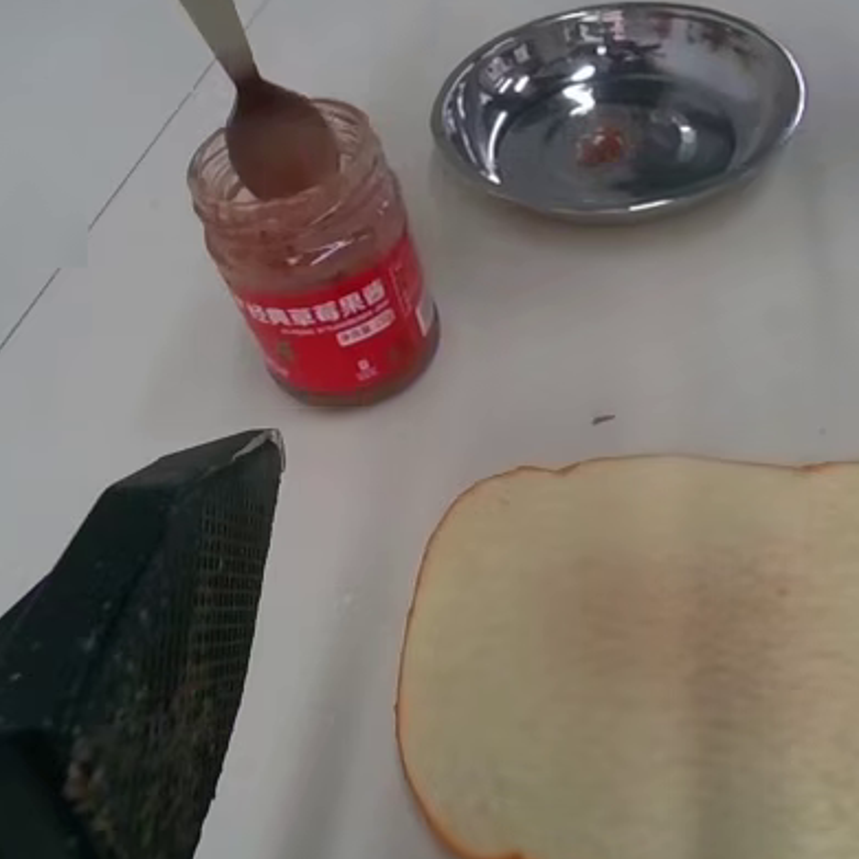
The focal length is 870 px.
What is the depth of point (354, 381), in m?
0.266
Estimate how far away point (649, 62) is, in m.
0.365
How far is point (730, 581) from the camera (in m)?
0.212
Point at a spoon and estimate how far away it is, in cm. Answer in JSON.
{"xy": [282, 148], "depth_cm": 22.4}
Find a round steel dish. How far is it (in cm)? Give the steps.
Pixel: (614, 110)
Endpoints: (440, 148), (800, 76)
Apparent span = √((800 − 440)² + (148 − 76)²) = 367 px
True span ≈ 13.9 cm
Depth = focal length × true span / apparent span = 870 × 13.9 / 367 = 33.0 cm
